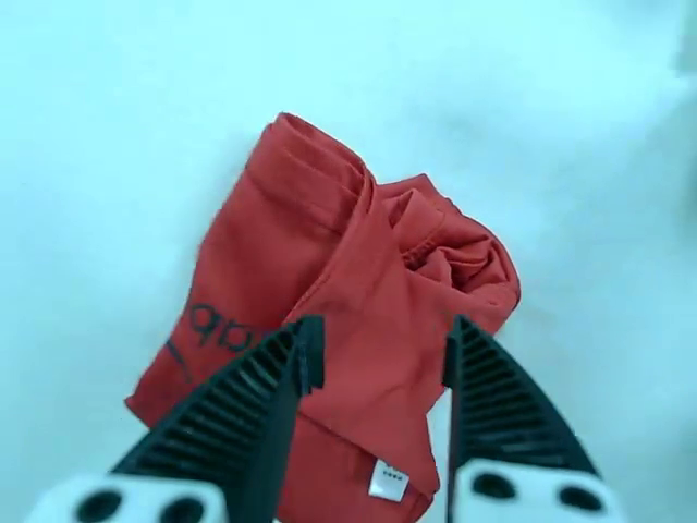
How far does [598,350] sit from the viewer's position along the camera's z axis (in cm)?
23.0

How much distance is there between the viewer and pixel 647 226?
0.719 feet

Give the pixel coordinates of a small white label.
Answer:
(388, 477)

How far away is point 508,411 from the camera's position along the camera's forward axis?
0.092 metres

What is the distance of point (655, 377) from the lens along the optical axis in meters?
0.229

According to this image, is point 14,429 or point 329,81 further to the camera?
point 14,429

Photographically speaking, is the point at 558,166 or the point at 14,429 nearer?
the point at 558,166

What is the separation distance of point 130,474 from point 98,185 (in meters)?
0.198

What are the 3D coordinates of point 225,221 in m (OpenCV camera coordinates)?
(-0.053, -0.017, 0.213)

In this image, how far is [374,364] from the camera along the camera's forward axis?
209 mm

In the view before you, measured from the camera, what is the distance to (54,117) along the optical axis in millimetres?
239

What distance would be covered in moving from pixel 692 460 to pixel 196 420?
247mm

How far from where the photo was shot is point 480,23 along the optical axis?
0.213m

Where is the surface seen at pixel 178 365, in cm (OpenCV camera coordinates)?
(-7.4, 4.6, 21.5)

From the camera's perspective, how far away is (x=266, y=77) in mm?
226

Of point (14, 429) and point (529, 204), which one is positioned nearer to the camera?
point (529, 204)

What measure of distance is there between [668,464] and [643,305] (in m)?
0.079

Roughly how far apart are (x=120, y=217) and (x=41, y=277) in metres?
0.054
